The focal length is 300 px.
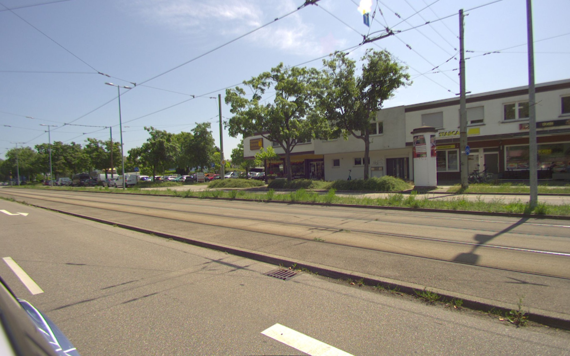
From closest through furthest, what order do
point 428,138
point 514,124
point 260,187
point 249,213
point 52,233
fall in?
point 52,233, point 249,213, point 428,138, point 514,124, point 260,187

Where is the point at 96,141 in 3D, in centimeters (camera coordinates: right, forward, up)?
(-3703, 5951, 705)

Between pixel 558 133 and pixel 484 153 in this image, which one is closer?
pixel 558 133

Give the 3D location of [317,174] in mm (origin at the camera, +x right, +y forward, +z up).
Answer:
(4318, 35011, 325)

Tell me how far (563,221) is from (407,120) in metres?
20.8

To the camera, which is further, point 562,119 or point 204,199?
point 562,119

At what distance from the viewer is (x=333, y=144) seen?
31956 millimetres

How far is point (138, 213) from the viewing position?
1269 centimetres

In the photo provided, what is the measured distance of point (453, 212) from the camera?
9.34 m

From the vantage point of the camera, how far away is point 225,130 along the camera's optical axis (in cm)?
2831

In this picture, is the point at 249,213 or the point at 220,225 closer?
the point at 220,225

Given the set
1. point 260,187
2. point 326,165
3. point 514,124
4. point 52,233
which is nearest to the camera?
point 52,233

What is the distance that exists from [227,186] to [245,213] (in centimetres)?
2128

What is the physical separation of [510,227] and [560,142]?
21.3m

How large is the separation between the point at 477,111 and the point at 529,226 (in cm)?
2002

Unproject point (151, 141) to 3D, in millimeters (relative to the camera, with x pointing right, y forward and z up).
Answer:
(-20275, 46602, 5437)

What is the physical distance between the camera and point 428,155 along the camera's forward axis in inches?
768

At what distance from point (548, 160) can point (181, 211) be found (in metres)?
30.7

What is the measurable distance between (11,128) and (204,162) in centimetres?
2561

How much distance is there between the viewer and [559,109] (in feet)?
66.7

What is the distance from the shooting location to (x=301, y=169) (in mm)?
43883

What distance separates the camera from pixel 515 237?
19.6ft

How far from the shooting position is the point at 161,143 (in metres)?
42.8
